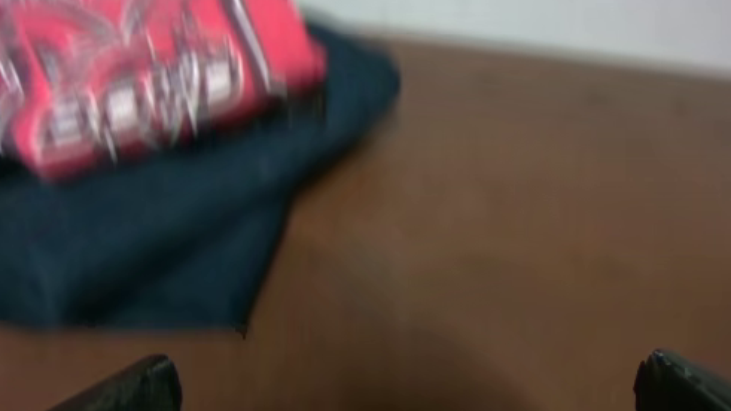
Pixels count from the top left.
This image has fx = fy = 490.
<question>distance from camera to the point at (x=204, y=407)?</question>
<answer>22.5 centimeters</answer>
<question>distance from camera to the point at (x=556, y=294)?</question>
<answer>27.9 centimeters</answer>
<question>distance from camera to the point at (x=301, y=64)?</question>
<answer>27.3 centimeters</answer>
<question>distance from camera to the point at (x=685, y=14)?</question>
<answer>49.8 centimeters</answer>
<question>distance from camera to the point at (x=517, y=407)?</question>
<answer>22.6 centimeters</answer>
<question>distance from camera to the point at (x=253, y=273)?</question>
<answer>26.7 centimeters</answer>
